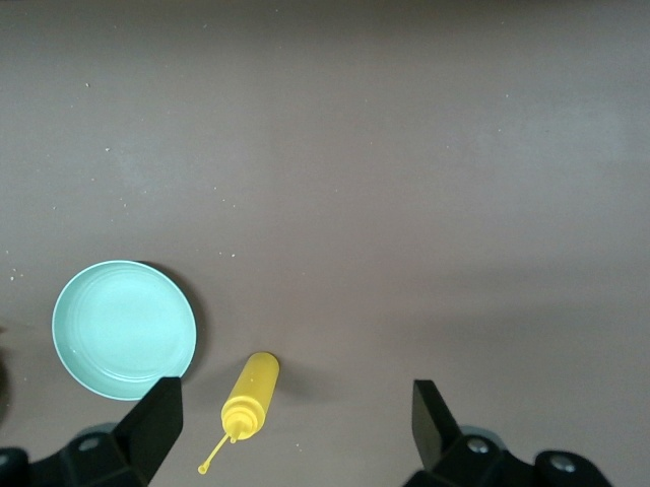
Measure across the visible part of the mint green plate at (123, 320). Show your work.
Physical size ≈ 19.3 cm
Opposite edges: (61, 361), (183, 295)
Apparent size = √((183 - 61)² + (361 - 295)²) = 139 px
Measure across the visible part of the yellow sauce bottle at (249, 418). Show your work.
Physical size ≈ 4.9 cm
Opposite edges: (222, 408), (264, 424)
Apparent size = √((264 - 222)² + (424 - 408)²) = 45 px
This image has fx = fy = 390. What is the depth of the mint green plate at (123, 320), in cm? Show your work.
Depth = focal length · physical size / apparent size = 390 · 19.3 / 139 = 54.2 cm
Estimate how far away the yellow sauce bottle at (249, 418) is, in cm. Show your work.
Depth = focal length · physical size / apparent size = 390 · 4.9 / 45 = 42.5 cm
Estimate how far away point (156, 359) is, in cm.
55.8
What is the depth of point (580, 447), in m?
0.570
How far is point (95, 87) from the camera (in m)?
0.524
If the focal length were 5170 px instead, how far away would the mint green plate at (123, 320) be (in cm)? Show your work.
Depth = focal length · physical size / apparent size = 5170 · 19.3 / 139 = 717.8 cm
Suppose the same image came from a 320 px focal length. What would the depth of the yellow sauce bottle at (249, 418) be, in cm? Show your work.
Depth = focal length · physical size / apparent size = 320 · 4.9 / 45 = 34.8 cm
